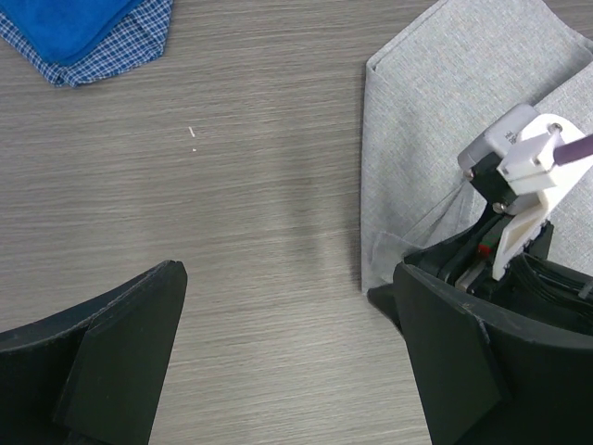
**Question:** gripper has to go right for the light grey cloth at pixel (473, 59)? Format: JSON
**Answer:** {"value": true}

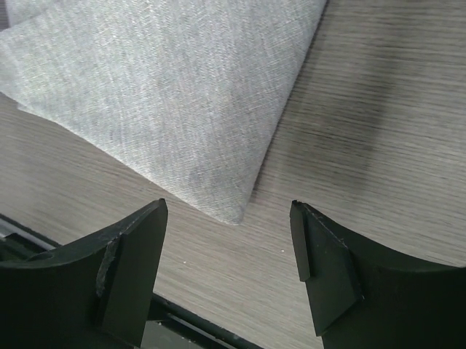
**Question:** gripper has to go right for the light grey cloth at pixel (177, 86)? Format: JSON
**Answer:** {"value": false}

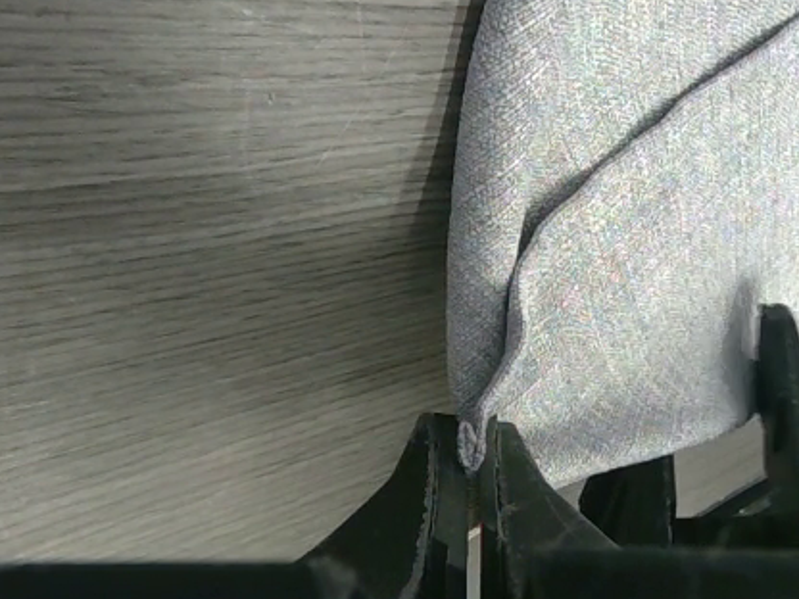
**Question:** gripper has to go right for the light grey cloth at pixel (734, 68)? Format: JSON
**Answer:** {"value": true}

